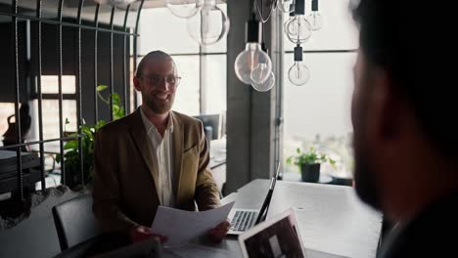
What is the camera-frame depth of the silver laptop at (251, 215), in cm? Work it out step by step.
Edges: (278, 163), (228, 234)
True size parallel to the image plane ~ 42.1 cm
Size in the image = sqrt((278 - 228)**2 + (234 - 163)**2) = 87 px
Focal length ~ 430 px
Distance from the camera = focal length * true size / size in the image = 430 * 42.1 / 87 = 208.1 cm
